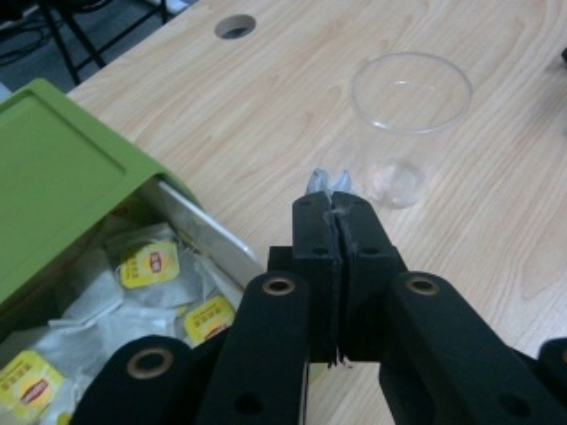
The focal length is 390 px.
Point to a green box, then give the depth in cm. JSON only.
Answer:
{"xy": [15, 193], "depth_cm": 18.2}

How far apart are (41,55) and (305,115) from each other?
174.3 centimetres

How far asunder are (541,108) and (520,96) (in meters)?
0.02

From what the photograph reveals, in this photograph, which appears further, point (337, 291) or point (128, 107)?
point (128, 107)

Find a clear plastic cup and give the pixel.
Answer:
(408, 124)

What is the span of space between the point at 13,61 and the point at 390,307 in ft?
6.80

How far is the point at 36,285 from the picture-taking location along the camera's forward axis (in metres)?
0.22

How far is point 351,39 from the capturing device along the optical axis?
1.343ft

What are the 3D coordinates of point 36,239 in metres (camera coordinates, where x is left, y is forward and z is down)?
(0.105, 0.165, 0.012)

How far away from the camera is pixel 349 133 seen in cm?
33.9

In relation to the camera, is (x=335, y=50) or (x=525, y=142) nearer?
(x=525, y=142)

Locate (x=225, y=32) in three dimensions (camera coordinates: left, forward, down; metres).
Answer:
(0.070, 0.466, -0.218)

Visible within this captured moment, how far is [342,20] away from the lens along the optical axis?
431 mm

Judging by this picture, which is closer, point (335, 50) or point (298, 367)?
point (298, 367)

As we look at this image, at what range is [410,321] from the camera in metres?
0.07

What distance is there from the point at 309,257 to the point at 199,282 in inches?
6.28

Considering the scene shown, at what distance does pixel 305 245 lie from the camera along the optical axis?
0.283 ft

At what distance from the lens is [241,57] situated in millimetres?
420

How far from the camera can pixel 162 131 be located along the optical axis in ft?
1.23
